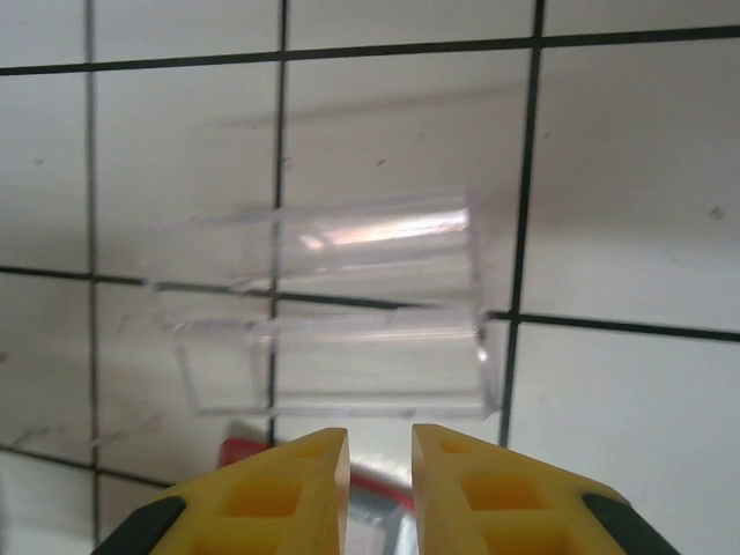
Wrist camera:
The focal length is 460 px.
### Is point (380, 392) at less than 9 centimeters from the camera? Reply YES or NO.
NO

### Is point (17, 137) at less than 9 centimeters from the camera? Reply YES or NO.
NO

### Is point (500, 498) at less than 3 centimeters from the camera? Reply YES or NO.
NO

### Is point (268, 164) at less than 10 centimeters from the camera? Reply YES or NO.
NO

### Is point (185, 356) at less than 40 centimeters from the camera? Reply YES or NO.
YES

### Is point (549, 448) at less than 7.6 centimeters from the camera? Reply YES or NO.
NO

